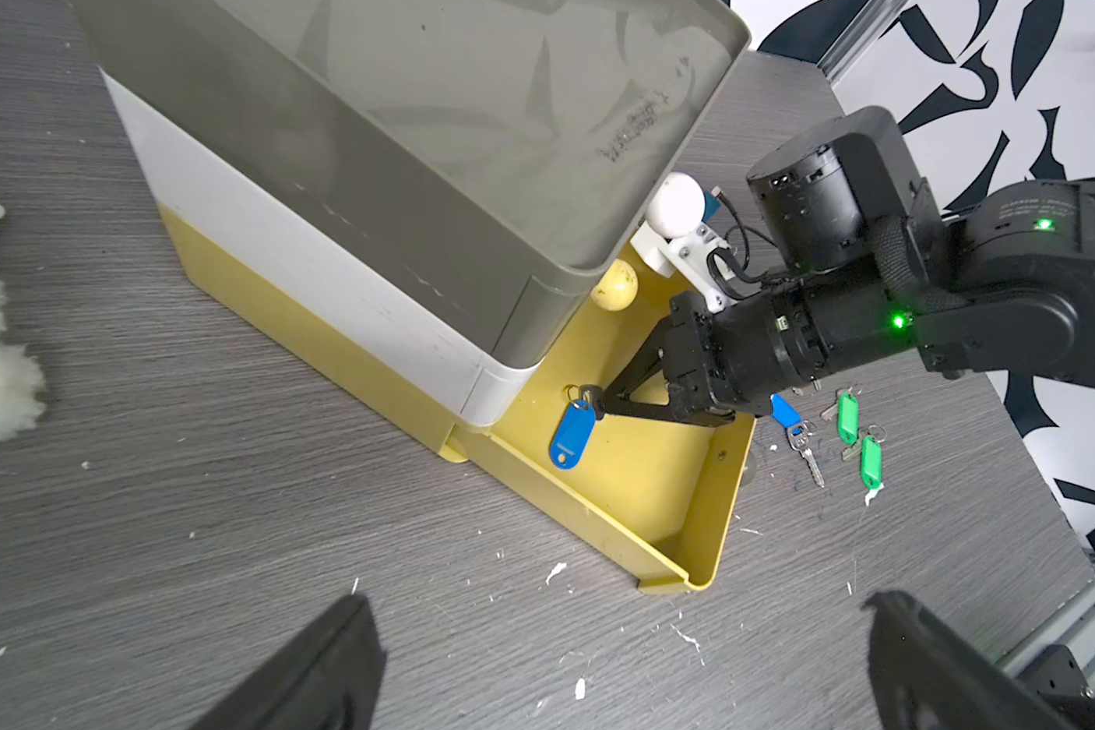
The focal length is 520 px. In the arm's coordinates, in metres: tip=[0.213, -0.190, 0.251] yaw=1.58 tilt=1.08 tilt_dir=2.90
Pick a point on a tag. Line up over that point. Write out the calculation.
Tag: at (572, 433)
Spot straight below the gripper: (425, 660)
Gap right in the image ≈ 0.074 m
Gap up in the image ≈ 0.128 m
Image right, in the arm's axes = (cos(yaw), sin(yaw)) = (cos(1.58), sin(1.58)) = (-0.009, 1.000)
Image up, in the arm's axes = (-sin(yaw), cos(yaw)) = (-1.000, -0.009)
Move = gap right · image right + gap up · image up = 0.074 · (-0.009, 1.000) + 0.128 · (-1.000, -0.009) = (-0.129, 0.073) m
New position = tip + move = (0.213, -0.190) + (-0.129, 0.073) = (0.084, -0.117) m
Distance to move = √((-0.129)² + 0.073²) = 0.148 m
Lined up to begin with (within 0.02 m)? 0.148 ≥ 0.02, so no
